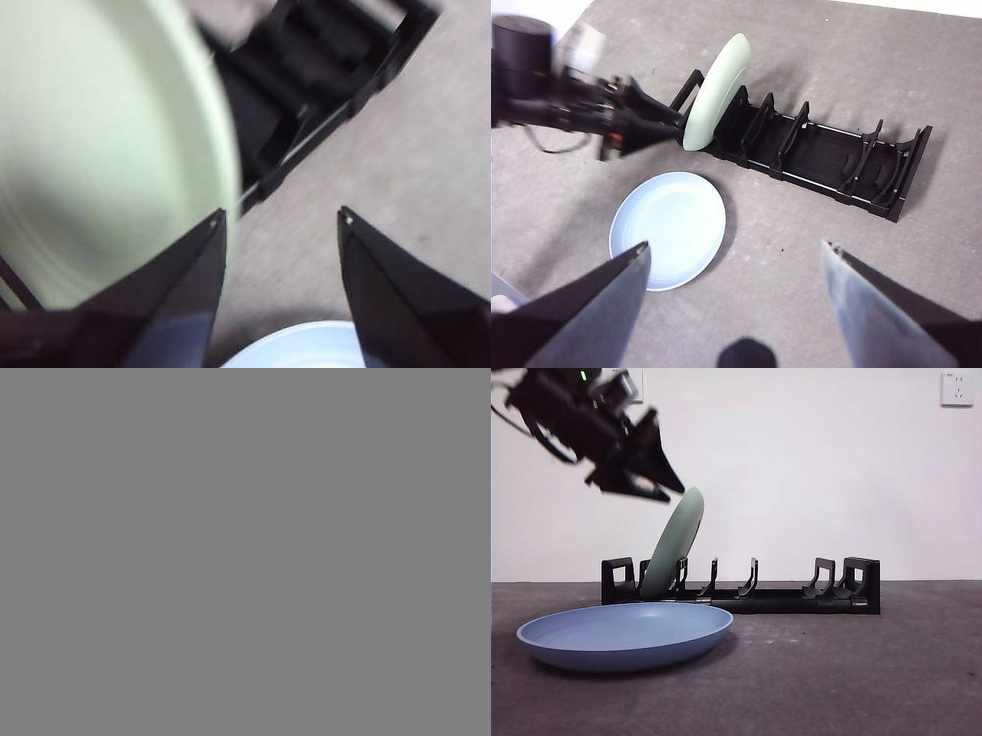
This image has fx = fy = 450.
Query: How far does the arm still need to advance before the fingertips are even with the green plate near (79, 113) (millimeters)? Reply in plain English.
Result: Around 82 mm to go.
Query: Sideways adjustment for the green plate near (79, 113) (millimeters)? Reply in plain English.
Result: Best guess: 93 mm to the left.
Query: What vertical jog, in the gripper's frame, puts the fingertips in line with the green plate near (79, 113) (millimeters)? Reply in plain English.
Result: Shift 7 mm up to line up.
